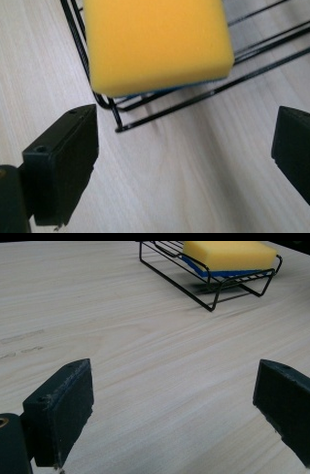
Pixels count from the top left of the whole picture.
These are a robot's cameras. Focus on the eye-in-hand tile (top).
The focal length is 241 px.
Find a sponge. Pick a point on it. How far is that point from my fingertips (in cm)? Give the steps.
Where the fingertips would meet: at (180, 114), depth ≈ 11.2 cm
Sponge: at (153, 25), depth ≈ 10.7 cm
Forward = object depth - fingertip depth = 10.7 - 11.2 = -0.5 cm
Right of the fingertips ≈ -1.2 cm
Down from the fingertips ≈ -4.0 cm
Straight-line distance = sqrt(forward^2 + right^2 + down^2) = sqrt((-0.5)^2 + (-1.2)^2 + (-4.0)^2) = 4.2 cm
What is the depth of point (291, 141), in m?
0.084
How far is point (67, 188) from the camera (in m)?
0.070
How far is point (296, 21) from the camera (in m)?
0.174
